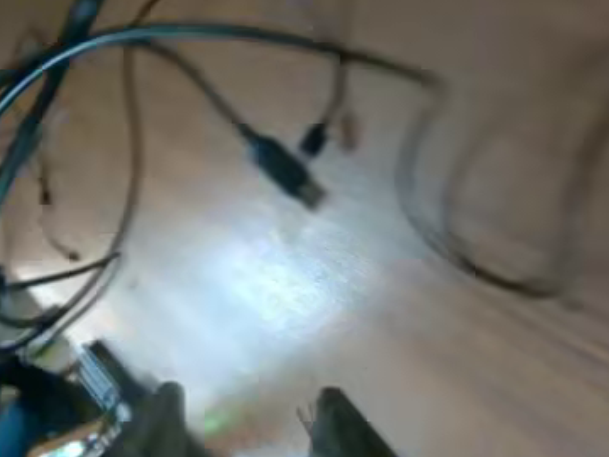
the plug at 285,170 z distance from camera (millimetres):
385
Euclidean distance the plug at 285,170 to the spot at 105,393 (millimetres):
417
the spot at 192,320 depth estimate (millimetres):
518
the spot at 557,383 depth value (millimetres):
283
